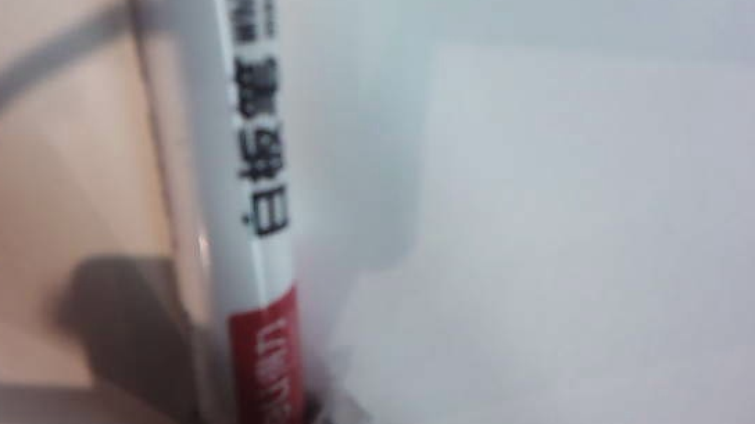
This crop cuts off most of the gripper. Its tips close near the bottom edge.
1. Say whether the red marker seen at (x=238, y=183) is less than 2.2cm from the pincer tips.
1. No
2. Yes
1
